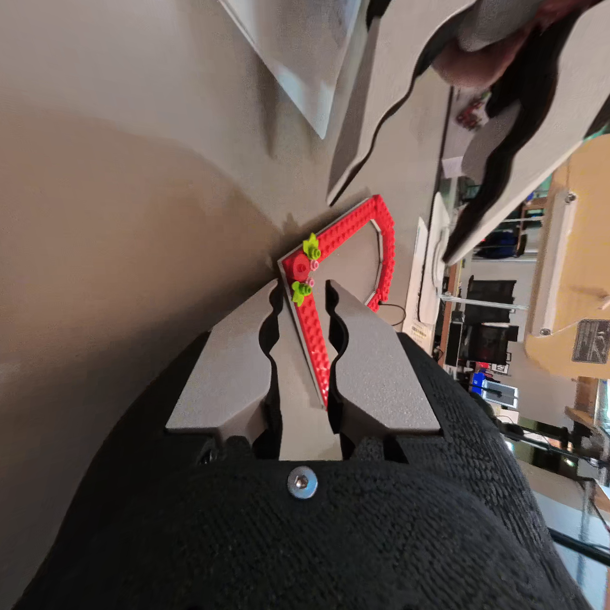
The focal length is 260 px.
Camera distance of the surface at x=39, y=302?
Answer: 7.6 cm, roughly.
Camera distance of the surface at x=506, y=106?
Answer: 12.1 cm, roughly.
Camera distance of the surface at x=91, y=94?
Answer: 8.0 cm, roughly.
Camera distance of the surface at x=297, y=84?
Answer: 15.0 cm, roughly.
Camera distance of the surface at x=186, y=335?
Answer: 11.3 cm, roughly.
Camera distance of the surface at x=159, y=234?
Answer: 10.0 cm, roughly.
